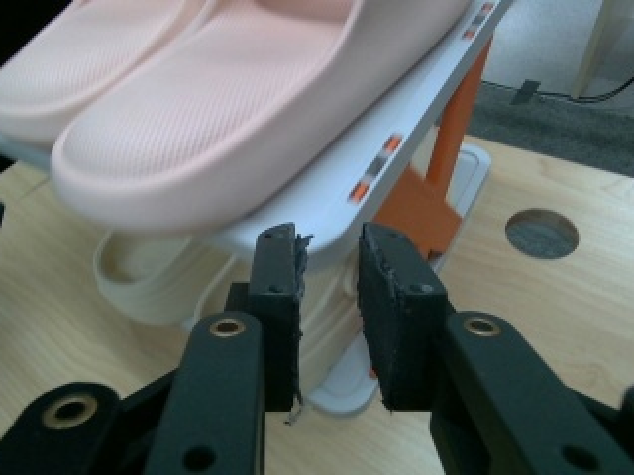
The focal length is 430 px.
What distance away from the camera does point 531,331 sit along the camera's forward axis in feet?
0.95

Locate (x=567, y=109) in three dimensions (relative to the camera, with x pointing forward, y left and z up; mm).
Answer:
(1380, -782, 400)

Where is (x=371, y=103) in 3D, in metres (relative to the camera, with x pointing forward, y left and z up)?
(0.185, -0.023, 0.057)

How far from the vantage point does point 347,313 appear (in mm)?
262

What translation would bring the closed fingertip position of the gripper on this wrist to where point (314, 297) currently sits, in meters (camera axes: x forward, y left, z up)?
(0.138, 0.005, -0.029)

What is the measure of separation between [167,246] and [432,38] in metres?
0.24

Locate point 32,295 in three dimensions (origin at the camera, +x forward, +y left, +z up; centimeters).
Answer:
(37.2, 25.5, -5.3)

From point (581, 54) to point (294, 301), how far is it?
6.096 ft

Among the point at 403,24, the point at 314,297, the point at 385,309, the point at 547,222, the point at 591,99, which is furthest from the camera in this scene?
the point at 591,99

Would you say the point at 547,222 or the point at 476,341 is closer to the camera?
the point at 476,341

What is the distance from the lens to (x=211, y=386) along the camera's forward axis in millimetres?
57

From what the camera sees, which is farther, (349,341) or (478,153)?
(478,153)

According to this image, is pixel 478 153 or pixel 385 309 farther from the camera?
pixel 478 153

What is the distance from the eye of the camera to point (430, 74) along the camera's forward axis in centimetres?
19.1

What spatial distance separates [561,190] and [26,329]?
45.8 cm

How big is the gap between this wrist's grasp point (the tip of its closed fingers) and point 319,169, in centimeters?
6.0

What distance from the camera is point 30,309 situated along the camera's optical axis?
362 mm

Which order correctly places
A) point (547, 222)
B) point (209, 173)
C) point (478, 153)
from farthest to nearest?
point (478, 153), point (547, 222), point (209, 173)

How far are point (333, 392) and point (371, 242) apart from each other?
0.652 ft

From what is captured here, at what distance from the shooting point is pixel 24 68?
20.3cm

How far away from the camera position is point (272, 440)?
0.878 ft

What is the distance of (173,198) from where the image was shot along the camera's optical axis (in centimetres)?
14.3

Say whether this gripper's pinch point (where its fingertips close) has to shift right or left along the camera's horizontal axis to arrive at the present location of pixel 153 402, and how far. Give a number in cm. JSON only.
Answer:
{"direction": "left", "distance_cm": 2.8}

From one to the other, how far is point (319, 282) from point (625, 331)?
19.7 centimetres

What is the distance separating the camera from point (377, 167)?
0.520ft

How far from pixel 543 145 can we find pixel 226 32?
1318mm

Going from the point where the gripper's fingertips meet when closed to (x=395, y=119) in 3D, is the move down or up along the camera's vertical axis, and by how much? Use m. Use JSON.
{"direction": "up", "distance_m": 0.054}
